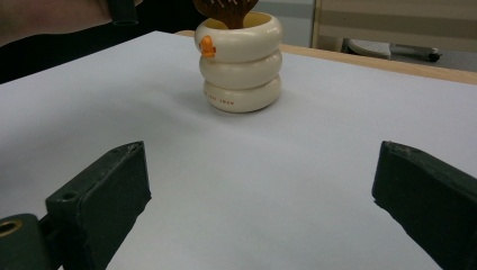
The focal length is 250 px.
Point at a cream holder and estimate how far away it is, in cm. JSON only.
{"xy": [241, 59], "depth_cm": 26.1}
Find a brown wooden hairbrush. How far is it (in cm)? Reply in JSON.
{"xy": [225, 15], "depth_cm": 27.2}
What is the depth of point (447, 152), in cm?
22.7
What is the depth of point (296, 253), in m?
0.17
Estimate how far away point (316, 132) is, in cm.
26.7
